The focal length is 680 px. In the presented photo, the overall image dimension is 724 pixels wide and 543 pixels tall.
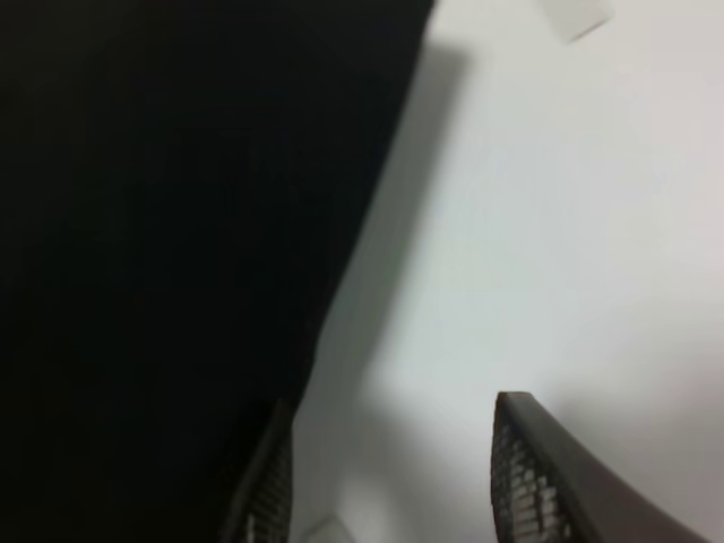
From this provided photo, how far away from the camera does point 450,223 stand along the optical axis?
0.137 m

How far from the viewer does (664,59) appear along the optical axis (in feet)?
0.448

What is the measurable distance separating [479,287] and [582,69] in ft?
0.156

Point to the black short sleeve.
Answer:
(170,227)

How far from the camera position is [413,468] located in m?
0.142

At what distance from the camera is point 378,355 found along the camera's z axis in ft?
0.455

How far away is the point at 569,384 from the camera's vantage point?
0.143m

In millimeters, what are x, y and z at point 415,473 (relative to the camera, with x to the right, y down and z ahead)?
(12, 41, 142)

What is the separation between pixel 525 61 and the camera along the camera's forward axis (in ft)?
0.441

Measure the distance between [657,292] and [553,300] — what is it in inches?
0.86

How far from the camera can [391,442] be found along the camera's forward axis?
0.141 meters

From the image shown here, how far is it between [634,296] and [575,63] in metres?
0.049

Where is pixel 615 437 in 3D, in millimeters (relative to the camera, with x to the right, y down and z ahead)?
(54, 34, 145)

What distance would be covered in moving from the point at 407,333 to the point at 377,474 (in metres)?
0.030

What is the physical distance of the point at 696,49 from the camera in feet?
0.449
